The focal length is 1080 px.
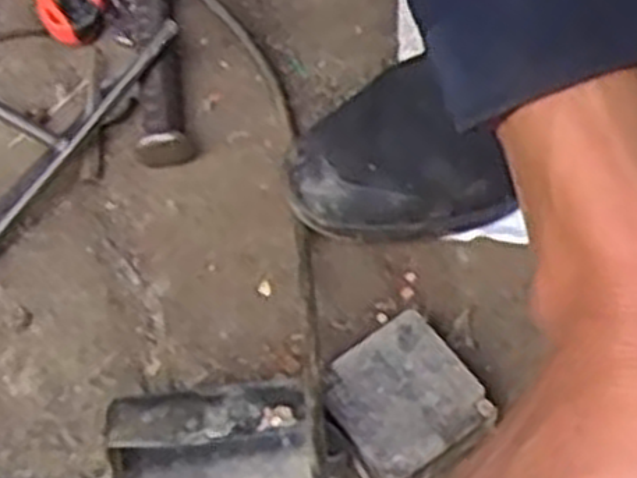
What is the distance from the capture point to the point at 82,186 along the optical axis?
0.58 meters

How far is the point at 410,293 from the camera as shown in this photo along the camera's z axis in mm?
540

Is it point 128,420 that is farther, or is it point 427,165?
point 427,165

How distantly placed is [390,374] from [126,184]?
185 millimetres

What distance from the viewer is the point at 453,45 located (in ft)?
1.05

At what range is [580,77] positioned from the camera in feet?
0.96

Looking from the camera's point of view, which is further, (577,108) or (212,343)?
(212,343)

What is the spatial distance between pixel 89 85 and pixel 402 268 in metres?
0.21

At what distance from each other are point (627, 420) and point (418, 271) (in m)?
0.28

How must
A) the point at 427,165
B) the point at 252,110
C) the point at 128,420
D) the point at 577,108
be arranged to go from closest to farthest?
the point at 577,108
the point at 128,420
the point at 427,165
the point at 252,110

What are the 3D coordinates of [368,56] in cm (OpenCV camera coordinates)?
(2.9, -10.5, 61.5)

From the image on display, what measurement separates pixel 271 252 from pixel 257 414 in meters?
0.12

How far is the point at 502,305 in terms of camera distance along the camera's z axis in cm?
53.4

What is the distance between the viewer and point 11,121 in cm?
58.8

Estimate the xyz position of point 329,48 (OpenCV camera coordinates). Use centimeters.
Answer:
(0.7, -11.1, 62.5)

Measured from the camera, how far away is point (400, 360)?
0.49 meters

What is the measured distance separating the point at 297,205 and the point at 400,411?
11.9 cm

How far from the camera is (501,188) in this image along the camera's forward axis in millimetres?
529

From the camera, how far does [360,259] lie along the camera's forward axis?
0.55 meters

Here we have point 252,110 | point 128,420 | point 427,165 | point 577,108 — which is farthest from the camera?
point 252,110

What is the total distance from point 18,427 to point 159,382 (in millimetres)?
68

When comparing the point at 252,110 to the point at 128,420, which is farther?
the point at 252,110

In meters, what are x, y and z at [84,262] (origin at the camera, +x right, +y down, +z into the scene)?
(-0.121, 0.012, 0.555)
